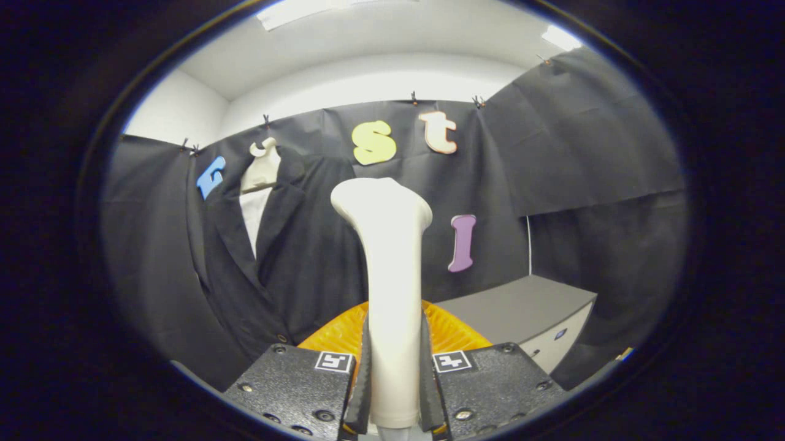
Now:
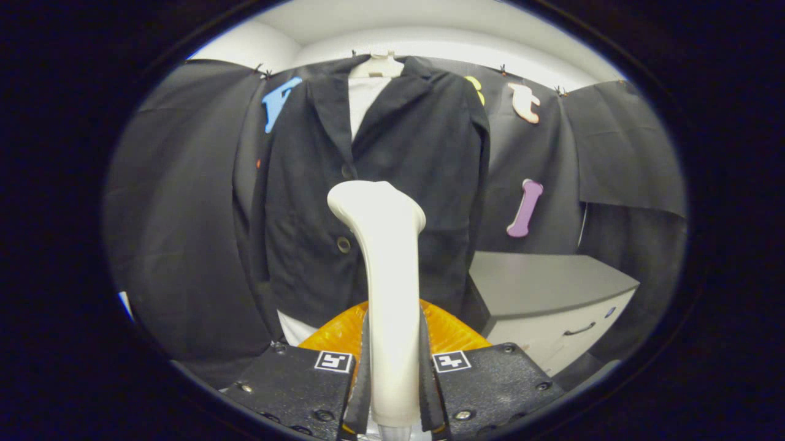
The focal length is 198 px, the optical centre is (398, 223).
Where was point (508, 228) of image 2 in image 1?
[449, 266]
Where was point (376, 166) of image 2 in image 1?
[280, 287]
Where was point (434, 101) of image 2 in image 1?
[308, 210]
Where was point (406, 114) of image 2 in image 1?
[287, 234]
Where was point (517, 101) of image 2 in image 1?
[430, 134]
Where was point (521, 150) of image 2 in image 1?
[444, 186]
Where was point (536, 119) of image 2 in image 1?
[453, 147]
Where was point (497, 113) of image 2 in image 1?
[411, 155]
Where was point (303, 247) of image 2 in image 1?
[261, 345]
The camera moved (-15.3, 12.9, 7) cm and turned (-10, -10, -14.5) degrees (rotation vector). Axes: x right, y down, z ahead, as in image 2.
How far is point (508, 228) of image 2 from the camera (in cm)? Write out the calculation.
Same point in image 1: (449, 266)
Lens distortion: too large to triangulate
Depth ~ 80.2 cm
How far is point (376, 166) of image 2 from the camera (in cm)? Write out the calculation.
Same point in image 1: (280, 287)
Lens distortion: too large to triangulate
Depth ~ 28.8 cm
